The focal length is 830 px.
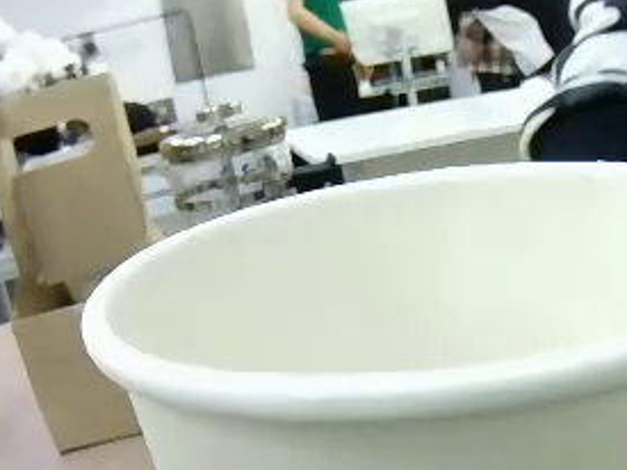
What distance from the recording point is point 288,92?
21.370 ft

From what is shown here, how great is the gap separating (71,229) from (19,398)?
0.532 ft

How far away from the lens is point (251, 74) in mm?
6435

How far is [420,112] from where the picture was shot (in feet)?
6.395

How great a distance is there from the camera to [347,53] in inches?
170.25

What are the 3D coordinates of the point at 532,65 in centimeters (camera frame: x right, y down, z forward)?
(78.5, -63.3, 293.2)

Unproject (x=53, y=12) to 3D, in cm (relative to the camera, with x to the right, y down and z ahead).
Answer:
(-201.9, -171.4, 605.3)

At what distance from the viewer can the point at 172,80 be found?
20.571 ft

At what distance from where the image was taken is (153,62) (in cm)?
621.7

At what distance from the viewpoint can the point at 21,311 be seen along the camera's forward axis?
537 millimetres

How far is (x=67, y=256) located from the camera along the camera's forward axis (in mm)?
577

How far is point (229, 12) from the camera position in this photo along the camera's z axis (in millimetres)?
6295

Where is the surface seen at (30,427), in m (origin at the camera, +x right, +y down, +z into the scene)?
(-0.208, 0.134, 0.571)
